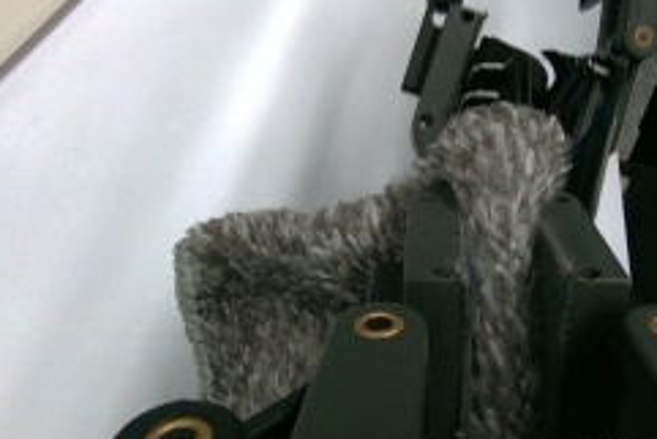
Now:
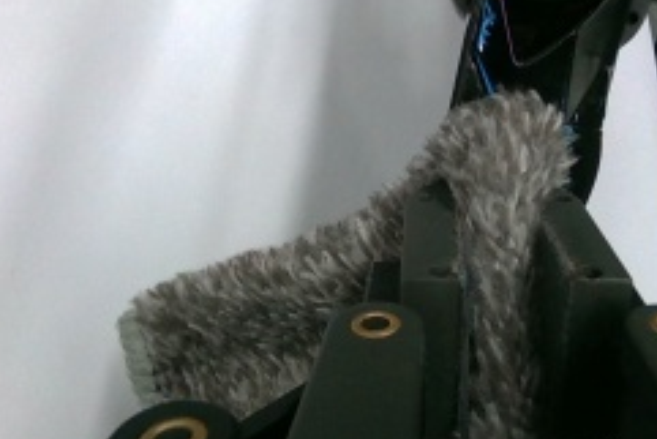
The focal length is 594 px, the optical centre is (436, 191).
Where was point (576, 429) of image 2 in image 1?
on the gripper
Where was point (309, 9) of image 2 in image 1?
[370, 15]
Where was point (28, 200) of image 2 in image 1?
[187, 100]
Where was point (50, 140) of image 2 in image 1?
[203, 70]
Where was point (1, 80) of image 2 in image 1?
[176, 35]
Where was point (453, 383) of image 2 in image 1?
on the gripper
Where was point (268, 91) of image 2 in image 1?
[339, 58]
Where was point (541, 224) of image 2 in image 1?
on the gripper
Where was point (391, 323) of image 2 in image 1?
on the gripper
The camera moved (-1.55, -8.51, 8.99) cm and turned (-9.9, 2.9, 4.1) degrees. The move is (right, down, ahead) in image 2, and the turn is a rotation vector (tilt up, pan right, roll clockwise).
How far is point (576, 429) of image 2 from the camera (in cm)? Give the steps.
Match in image 1: it moves with the camera, so can't triangulate
Depth ≈ 7.8 cm
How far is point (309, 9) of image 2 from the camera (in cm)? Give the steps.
Match in image 1: (370, 15)
Lens distortion: small
Without the rotation = (370, 15) rotated by (9.9, -2.9, -4.1) degrees = (316, -99)
Parallax in y = -99 - 9 = -108 px
Pixels from centre = -99 - 191 = -290 px
Depth = (focal length × move down - pixels from centre × move ahead) / parallax = (594 × (-8.51) - (-290) × 8.99) / (-108) = (-5054.94 - (-2607.1)) / (-108) = -2447.84 / (-108) = 22.7 cm
